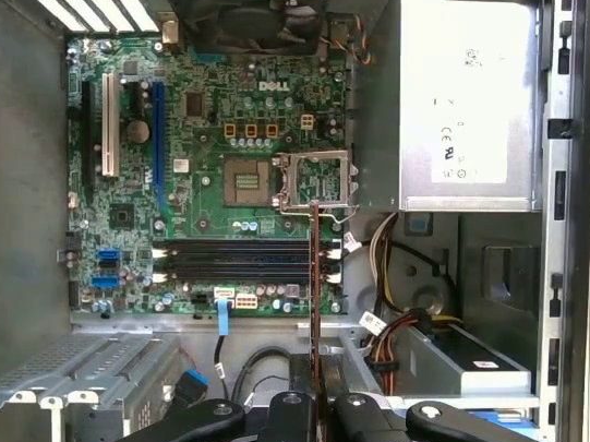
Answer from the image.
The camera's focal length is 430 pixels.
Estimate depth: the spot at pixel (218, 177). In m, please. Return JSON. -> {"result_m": 0.379}
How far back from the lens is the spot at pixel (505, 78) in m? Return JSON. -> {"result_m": 0.244}
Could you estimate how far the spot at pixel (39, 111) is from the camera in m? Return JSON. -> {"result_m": 0.338}
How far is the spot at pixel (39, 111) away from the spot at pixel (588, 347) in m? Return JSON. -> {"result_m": 0.408}
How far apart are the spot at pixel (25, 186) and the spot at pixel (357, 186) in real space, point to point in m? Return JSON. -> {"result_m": 0.256}
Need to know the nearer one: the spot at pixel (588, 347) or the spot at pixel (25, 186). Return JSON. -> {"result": "spot at pixel (588, 347)"}
